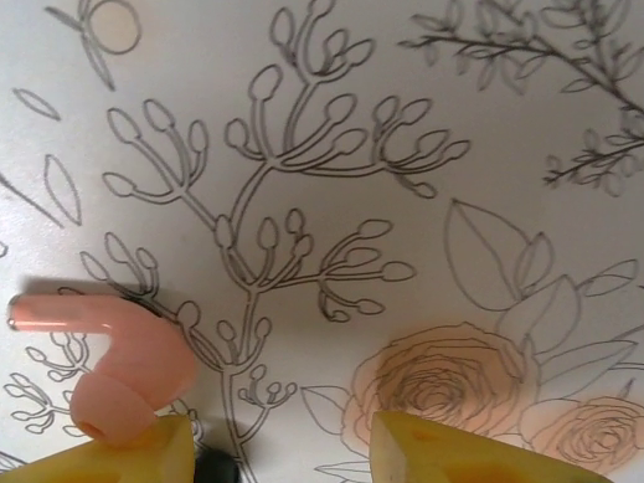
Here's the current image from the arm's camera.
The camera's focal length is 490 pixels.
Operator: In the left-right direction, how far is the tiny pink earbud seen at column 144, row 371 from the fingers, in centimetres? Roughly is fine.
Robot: Maybe 2 cm to the left.
